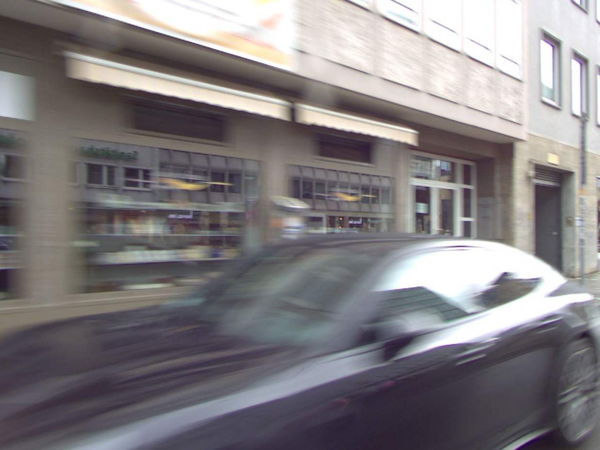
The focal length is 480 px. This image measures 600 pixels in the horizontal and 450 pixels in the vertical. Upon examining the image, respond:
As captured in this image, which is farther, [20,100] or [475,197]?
[475,197]

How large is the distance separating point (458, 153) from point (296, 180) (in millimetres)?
3972

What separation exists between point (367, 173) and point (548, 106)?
22.2 feet

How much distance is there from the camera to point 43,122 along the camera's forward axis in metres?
5.29

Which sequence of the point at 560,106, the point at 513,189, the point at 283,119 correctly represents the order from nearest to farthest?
the point at 283,119
the point at 513,189
the point at 560,106

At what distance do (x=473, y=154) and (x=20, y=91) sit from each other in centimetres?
979

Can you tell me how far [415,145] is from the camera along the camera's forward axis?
34.6 ft

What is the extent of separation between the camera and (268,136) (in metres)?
7.27

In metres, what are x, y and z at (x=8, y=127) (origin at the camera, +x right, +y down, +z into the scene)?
(-3.08, -0.99, 5.09)

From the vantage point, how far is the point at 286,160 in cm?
747

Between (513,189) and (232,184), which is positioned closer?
(232,184)

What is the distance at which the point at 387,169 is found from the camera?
9.08m

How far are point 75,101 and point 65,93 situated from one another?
0.13m

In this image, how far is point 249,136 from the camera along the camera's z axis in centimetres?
710

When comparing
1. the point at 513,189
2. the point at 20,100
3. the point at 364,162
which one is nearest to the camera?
the point at 20,100

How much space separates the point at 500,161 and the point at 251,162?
23.6ft

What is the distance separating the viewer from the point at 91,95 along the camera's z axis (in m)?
5.66

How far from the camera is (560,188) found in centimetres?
1446

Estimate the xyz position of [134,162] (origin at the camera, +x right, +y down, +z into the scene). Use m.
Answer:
(-4.33, -1.58, 12.57)

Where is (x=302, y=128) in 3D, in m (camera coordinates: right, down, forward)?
(0.05, -1.50, 7.74)

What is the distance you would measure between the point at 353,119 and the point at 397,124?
1.16 metres

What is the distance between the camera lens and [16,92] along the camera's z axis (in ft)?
17.0

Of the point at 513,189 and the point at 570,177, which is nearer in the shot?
the point at 513,189
